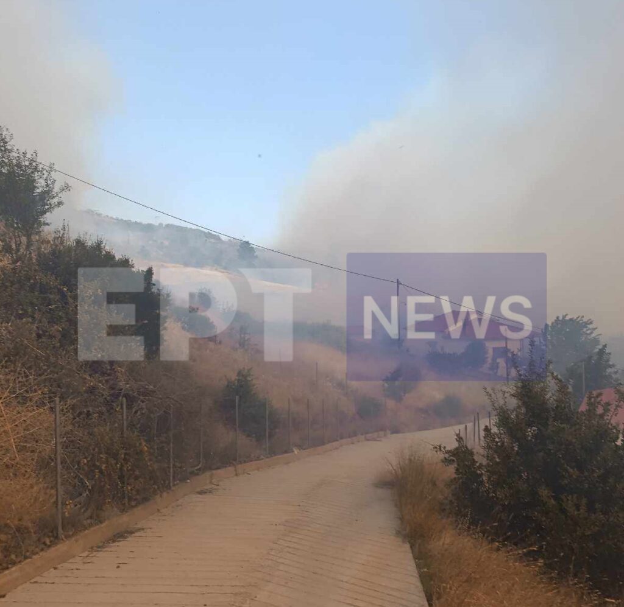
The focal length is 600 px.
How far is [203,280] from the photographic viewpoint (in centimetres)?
3866

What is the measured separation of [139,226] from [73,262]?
66986 mm

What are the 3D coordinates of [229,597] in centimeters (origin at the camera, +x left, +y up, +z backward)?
(75, -267, -541)

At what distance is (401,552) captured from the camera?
7609 millimetres

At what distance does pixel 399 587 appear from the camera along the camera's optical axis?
620 centimetres

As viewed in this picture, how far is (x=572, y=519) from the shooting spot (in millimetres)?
8648

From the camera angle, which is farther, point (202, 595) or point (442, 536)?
point (442, 536)

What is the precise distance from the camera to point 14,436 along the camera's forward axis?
7.17m

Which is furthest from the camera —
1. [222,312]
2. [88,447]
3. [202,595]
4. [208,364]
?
[222,312]

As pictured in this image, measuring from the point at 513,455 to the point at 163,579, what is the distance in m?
6.24

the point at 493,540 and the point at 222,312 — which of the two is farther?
the point at 222,312

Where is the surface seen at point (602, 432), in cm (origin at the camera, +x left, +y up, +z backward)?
(-458, -203, -940)

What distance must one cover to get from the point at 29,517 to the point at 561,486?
762cm

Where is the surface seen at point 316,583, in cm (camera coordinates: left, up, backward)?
(-5, -286, -609)

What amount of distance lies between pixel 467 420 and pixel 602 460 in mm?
36833

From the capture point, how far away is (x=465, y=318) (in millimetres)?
40281

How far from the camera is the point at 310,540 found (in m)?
7.80

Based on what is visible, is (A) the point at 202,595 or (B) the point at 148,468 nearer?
(A) the point at 202,595

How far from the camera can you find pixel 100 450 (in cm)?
816

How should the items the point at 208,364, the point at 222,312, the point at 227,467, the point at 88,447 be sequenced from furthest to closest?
1. the point at 222,312
2. the point at 208,364
3. the point at 227,467
4. the point at 88,447

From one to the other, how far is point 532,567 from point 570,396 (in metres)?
3.26

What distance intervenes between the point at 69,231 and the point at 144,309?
5.31 metres

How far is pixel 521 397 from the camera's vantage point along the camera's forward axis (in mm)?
10273
